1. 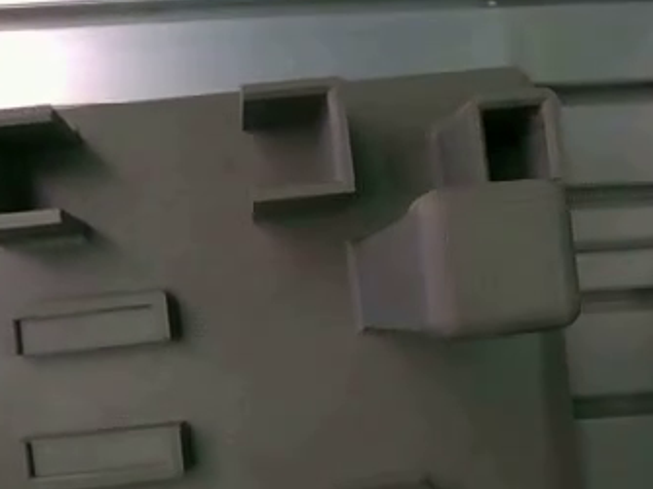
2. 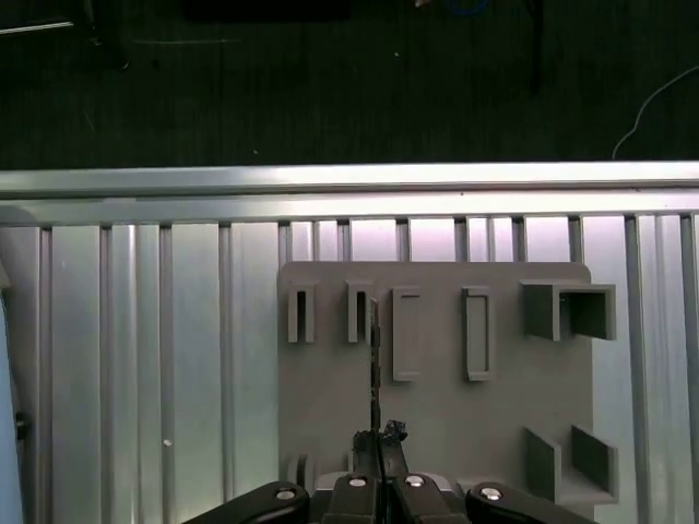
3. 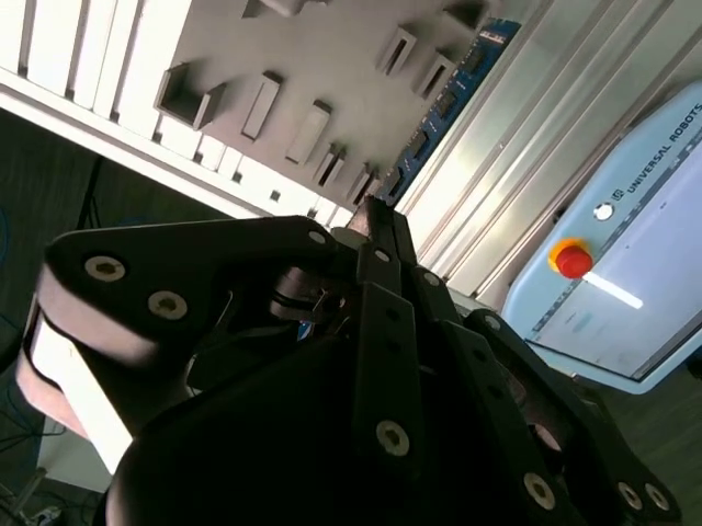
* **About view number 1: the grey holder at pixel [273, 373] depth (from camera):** 27.7 centimeters
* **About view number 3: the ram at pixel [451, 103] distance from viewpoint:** 16.8 centimeters
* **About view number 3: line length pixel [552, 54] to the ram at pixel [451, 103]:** 24.5 centimeters
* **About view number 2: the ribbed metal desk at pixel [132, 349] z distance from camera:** 28.3 centimeters
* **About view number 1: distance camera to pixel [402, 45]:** 30.1 centimeters
